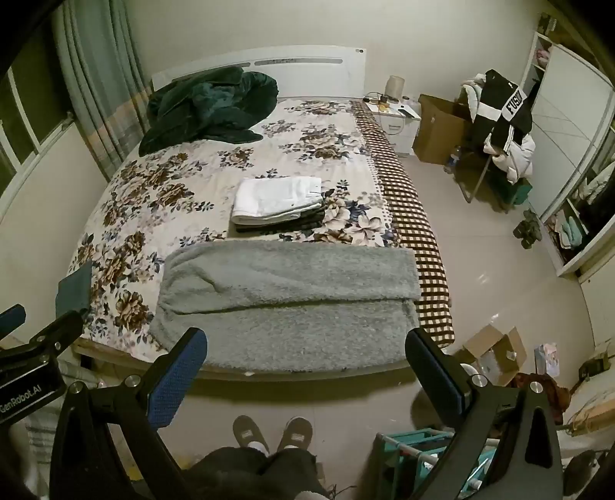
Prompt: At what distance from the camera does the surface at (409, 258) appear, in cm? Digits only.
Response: 76

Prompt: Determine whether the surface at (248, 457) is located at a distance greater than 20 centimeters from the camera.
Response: Yes

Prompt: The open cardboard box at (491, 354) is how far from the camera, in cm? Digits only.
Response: 95

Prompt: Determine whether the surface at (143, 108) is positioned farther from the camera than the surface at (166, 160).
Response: Yes

